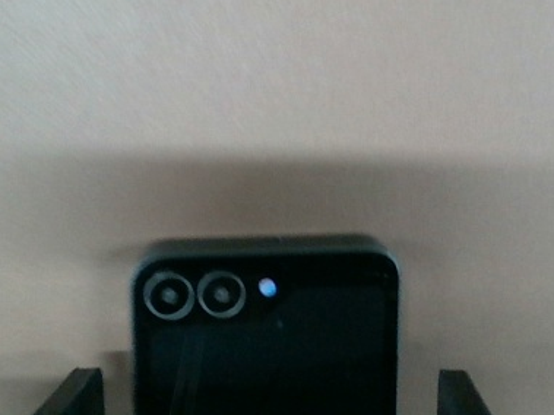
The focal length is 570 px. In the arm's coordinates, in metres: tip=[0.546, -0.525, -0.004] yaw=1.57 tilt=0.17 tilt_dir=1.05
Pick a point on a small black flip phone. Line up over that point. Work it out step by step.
Small black flip phone: at (266, 316)
Where the gripper would land: (271, 382)
Error right in the picture ≈ -0.002 m
Error up in the picture ≈ 0.025 m
Picture right, in the arm's axes = (cos(yaw), sin(yaw)) = (cos(1.57), sin(1.57)) = (0.001, 1.000)
Picture up, in the arm's axes = (-sin(yaw), cos(yaw)) = (-1.000, 0.001)
Move = error right · picture right + error up · picture up = -0.002 · (0.001, 1.000) + 0.025 · (-1.000, 0.001) = (-0.025, -0.002) m
Target = tip + move = (0.546, -0.525) + (-0.025, -0.002) = (0.521, -0.527) m
Length of the move = √((-0.025)² + (-0.002)²) = 0.025 m
Lined up before moving (within 0.02 m)? 0.025 ≥ 0.02, so no
